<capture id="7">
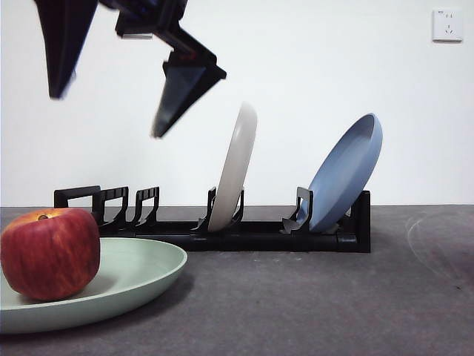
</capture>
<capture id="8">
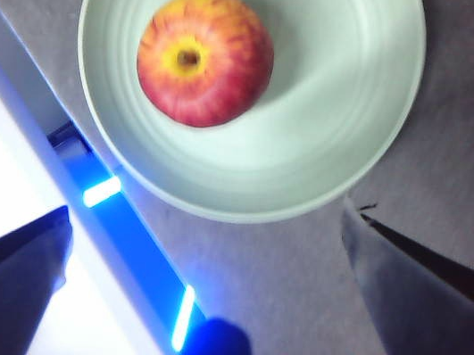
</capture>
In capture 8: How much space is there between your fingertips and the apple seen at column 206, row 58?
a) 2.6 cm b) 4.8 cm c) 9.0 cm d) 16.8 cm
c
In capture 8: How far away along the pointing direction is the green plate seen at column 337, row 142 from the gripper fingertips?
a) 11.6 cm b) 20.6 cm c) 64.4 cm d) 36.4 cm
a
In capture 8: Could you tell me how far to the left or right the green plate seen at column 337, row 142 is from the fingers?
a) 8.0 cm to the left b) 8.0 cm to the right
b
